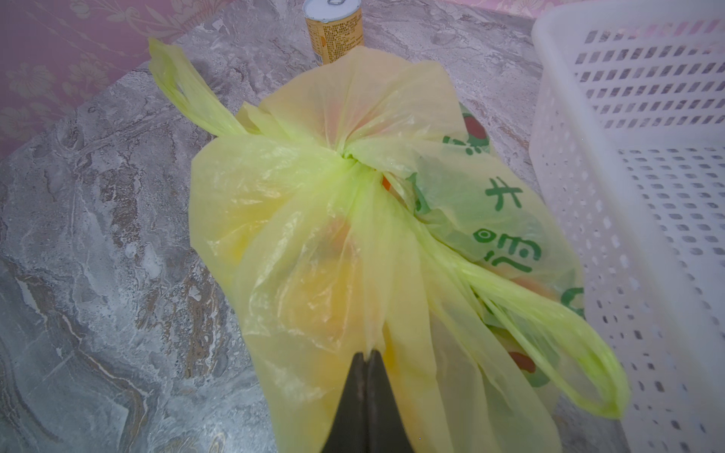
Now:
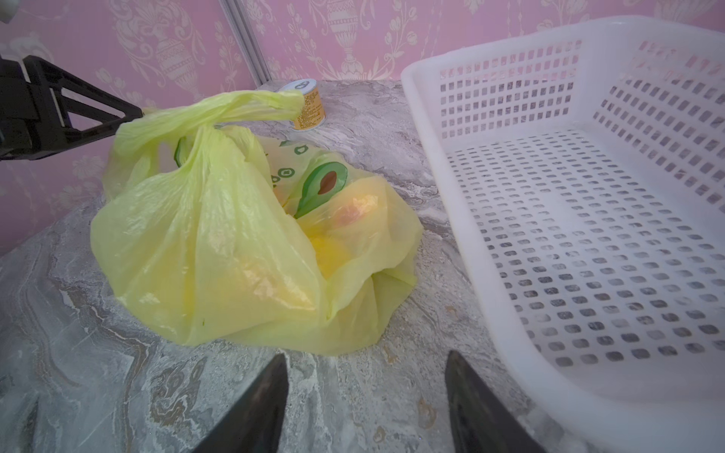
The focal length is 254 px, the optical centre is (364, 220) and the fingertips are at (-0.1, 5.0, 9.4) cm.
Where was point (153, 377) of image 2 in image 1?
[157, 448]
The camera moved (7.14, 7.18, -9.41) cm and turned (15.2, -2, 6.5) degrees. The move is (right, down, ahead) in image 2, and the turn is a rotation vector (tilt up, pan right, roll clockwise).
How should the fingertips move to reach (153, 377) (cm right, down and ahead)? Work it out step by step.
In image 1: (157, 448)
Lens distortion: small
With the camera's turn undone = (157, 448) rotated by (-15.2, 2, -6.5) degrees = (137, 635)
Shift in y = 635 − 377 = 258 px
Pixels from centre = 635 − 220 = 415 px
Depth = (focal length × move down − pixels from centre × move ahead) / shift = (254 × 7.18 − 415 × (-9.41)) / 258 = (1823.72 − (-3905.15)) / 258 = 5728.87 / 258 = 22.2 cm
Right of the camera ≈ -18.5 cm
Down from the camera ≈ 12.9 cm
Offset = (right, down, depth) − fingertips = (-18.5, 12.9, 22.2) − (-0.1, 5.0, 9.4) = (-18.4, 7.9, 12.8) cm
Between the fingers? no
